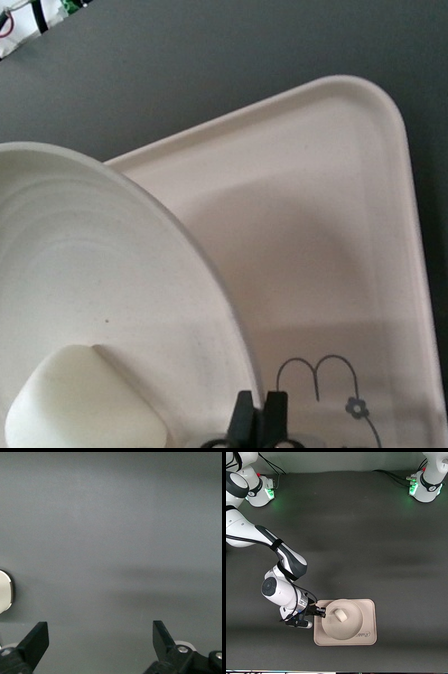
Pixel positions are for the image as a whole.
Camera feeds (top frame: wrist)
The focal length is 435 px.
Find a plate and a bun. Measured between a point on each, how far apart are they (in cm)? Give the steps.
Plate: at (56, 247), depth ~ 18.2 cm
Bun: at (83, 420), depth ~ 19.2 cm
Gap across the image ~ 7.7 cm
Depth gap = 19.2 - 18.2 = 1.0 cm
Distance = sqrt(gap across the image**2 + depth gap**2) = sqrt(7.7**2 + 1.0**2) = 7.8 cm
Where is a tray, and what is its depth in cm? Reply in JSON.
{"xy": [346, 190], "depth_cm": 19.7}
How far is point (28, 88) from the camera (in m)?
0.321
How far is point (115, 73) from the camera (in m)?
0.275
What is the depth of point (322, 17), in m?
0.206
